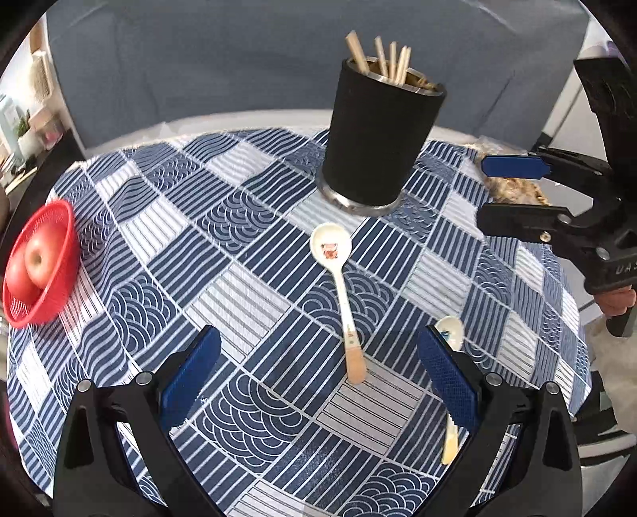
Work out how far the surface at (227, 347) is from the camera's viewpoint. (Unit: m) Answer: Approximately 0.191 m.
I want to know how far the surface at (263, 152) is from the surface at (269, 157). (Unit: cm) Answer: Approximately 1.7 cm.
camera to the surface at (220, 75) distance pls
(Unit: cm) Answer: Approximately 30.0 cm.
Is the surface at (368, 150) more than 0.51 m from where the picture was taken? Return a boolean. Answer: False
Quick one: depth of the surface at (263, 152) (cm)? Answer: Approximately 32.3 cm.
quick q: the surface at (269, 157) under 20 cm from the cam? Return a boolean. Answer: False
